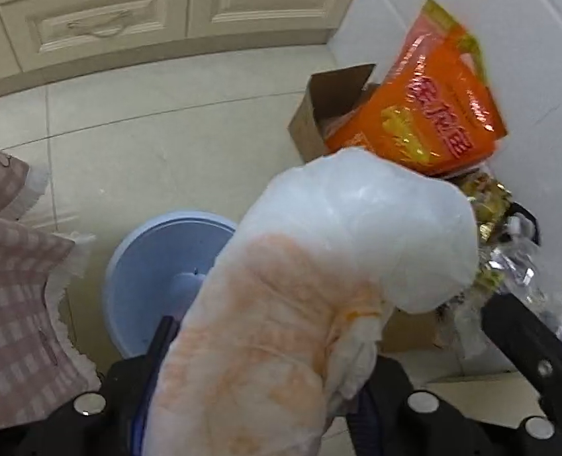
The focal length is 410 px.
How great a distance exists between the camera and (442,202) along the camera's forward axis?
0.326 ft

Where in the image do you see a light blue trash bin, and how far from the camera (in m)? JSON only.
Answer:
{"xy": [155, 277], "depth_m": 0.685}

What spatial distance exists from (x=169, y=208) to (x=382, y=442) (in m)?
0.81

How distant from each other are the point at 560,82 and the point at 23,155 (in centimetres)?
105.5

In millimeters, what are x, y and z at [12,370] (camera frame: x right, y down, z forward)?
(-159, 86, 194)

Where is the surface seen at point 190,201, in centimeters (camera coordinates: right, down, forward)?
(-19.0, -5.6, 84.8)

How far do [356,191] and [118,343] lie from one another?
46.8 cm

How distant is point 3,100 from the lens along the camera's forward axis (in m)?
0.81

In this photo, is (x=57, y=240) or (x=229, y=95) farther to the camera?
(x=229, y=95)

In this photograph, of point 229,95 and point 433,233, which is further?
point 229,95

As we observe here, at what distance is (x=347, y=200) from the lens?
0.312 ft

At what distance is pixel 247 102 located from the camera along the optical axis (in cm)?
96.1

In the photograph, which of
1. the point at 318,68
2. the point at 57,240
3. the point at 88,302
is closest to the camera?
the point at 57,240

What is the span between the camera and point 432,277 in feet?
0.31

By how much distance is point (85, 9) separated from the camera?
0.68 meters

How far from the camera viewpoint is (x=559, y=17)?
1.437 ft

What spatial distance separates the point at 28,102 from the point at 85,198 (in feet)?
1.05

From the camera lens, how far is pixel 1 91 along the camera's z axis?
0.79 metres
